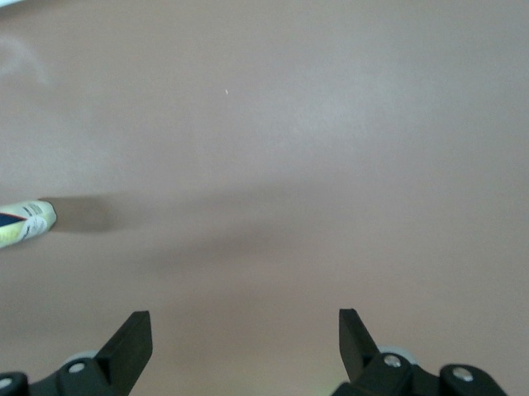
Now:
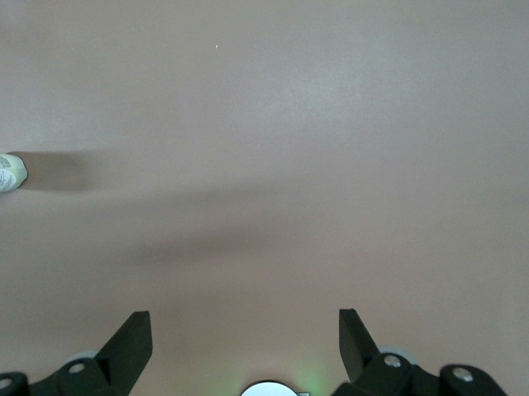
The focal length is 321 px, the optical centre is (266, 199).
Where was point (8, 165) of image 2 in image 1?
[40, 211]
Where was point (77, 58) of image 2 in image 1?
[99, 110]
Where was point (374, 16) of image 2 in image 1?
[374, 55]
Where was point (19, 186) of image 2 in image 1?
[49, 230]
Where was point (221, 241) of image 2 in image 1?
[239, 273]
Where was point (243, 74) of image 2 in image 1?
[252, 116]
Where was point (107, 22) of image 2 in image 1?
[125, 76]
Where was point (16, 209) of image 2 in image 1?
[47, 250]
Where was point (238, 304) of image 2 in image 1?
[257, 333]
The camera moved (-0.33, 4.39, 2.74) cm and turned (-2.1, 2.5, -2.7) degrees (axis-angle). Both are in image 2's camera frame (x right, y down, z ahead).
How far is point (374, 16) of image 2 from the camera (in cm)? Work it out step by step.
In image 1: (374, 55)
Lens distortion: small
With the camera's turn undone = (374, 55) rotated by (2.1, -2.5, 2.7) degrees = (367, 48)
Disparity in y = 48 − 16 = 32 px
Pixels from centre = 48 − 199 = -151 px
Depth = (focal length × move down − pixels from centre × move ahead) / disparity = (321 × 4.39 − (-151) × 2.74) / 32 = (1409.19 − (-413.74)) / 32 = 1822.93 / 32 = 57.0 cm
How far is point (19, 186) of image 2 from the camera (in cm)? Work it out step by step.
In image 1: (49, 230)
Lens distortion: small
With the camera's turn undone = (49, 230) rotated by (2.1, -2.5, 2.7) degrees = (28, 208)
Disparity in y = 208 − 186 = 22 px
Pixels from centre = 208 − 199 = 9 px
Depth = (focal length × move down − pixels from centre × move ahead) / disparity = (321 × 4.39 − 9 × 2.74) / 22 = (1409.19 − 24.66) / 22 = 1384.53 / 22 = 62.9 cm
